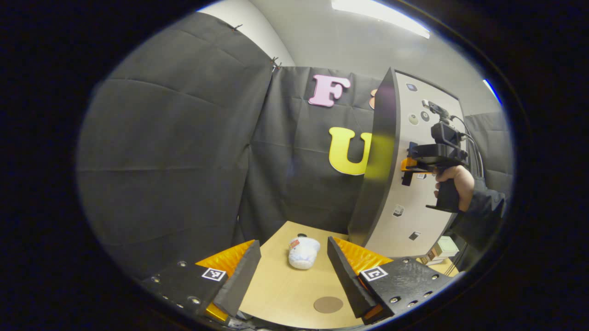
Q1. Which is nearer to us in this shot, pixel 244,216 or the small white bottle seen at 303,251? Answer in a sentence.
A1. Of the two, pixel 244,216 and the small white bottle seen at 303,251, the one nearest the camera is the small white bottle seen at 303,251.

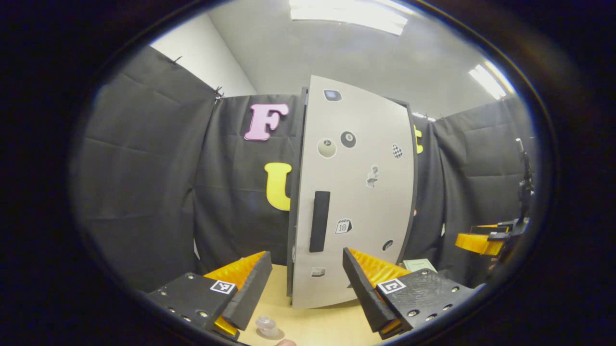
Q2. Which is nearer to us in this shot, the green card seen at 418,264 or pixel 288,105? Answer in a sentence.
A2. Of the two, the green card seen at 418,264 and pixel 288,105, the one nearest the camera is the green card seen at 418,264.

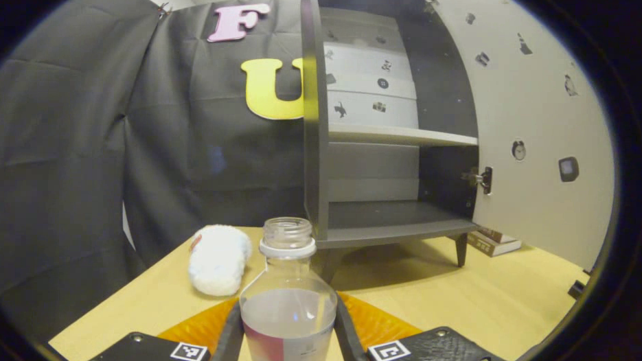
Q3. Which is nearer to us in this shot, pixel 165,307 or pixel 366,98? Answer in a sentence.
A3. Of the two, pixel 165,307 and pixel 366,98, the one nearest the camera is pixel 165,307.

